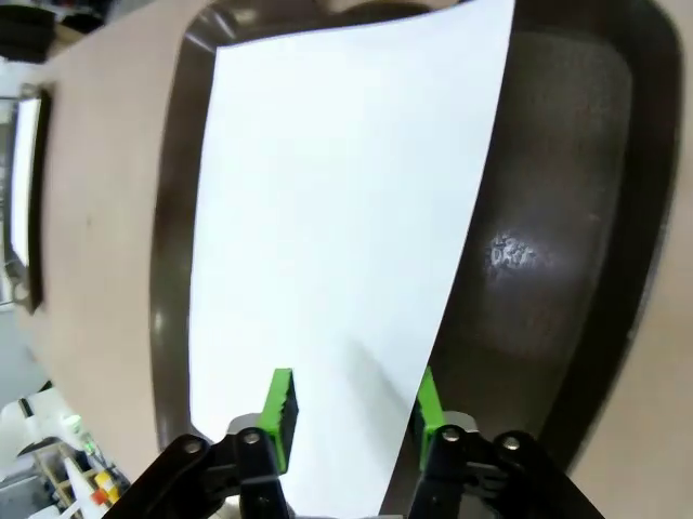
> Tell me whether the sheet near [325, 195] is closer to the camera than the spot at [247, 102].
Yes.
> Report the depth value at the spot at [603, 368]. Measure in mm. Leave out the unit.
142
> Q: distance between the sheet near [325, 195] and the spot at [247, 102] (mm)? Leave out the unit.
93
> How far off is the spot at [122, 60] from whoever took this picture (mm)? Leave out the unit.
317
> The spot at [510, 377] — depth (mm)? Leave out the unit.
170
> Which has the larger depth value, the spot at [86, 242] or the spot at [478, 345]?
spot at [86, 242]
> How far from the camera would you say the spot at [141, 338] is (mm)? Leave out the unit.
352
